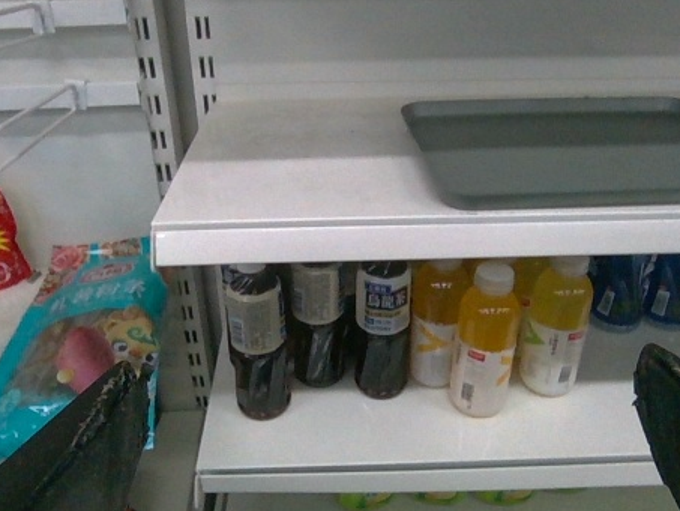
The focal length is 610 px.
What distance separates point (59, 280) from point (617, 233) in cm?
69.6

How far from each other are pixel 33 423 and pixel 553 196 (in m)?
0.530

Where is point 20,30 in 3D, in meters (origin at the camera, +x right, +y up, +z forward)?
(-0.389, 0.274, 0.719)

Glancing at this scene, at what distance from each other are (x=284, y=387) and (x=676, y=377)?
0.642m

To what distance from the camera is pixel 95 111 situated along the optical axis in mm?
786

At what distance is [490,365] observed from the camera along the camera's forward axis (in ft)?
2.181

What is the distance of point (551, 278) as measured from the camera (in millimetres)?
676

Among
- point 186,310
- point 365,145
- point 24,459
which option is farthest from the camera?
point 186,310

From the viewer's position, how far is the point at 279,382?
0.696 metres

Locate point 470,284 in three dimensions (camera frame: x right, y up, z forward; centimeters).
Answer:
(14.2, -3.1, 67.1)

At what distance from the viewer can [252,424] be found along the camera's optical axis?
0.706 metres

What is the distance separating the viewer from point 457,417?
0.713 metres

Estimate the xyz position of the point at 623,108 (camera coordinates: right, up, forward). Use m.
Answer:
(0.338, 0.176, 0.720)

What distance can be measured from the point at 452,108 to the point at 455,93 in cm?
9.8

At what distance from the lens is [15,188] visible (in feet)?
2.728

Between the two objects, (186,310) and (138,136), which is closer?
(138,136)

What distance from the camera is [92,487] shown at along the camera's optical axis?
0.082 metres

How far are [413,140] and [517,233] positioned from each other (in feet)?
0.621

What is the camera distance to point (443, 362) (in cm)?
71.9

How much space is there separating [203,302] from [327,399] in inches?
11.84

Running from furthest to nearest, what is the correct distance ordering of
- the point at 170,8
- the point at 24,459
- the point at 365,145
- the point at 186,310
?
1. the point at 186,310
2. the point at 170,8
3. the point at 365,145
4. the point at 24,459
